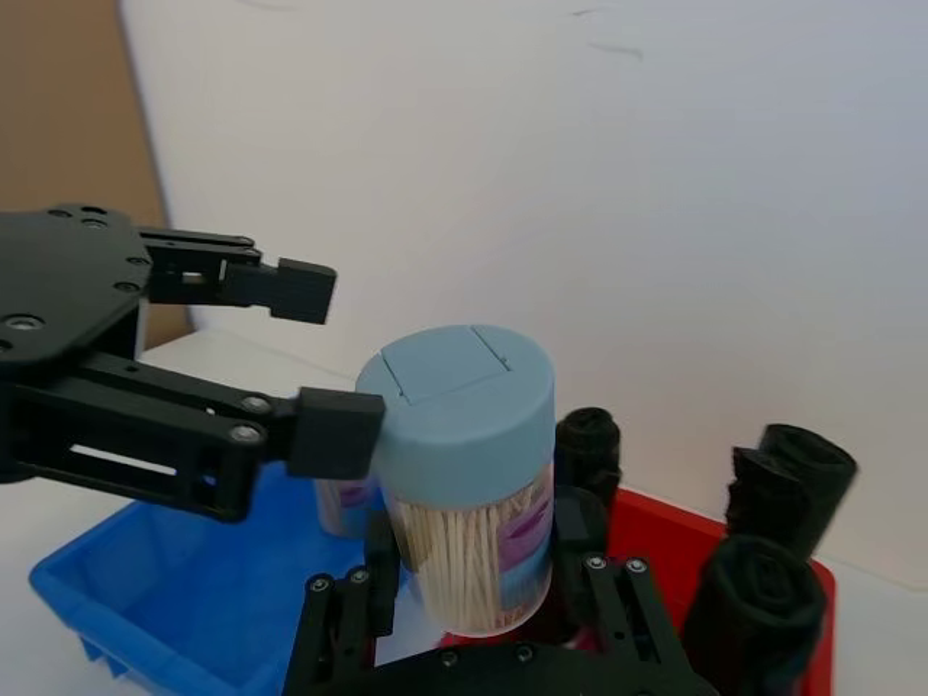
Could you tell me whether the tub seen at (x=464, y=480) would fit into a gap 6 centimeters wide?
yes

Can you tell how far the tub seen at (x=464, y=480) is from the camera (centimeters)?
around 12.3 centimeters

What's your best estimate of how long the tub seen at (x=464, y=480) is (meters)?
around 0.083 meters

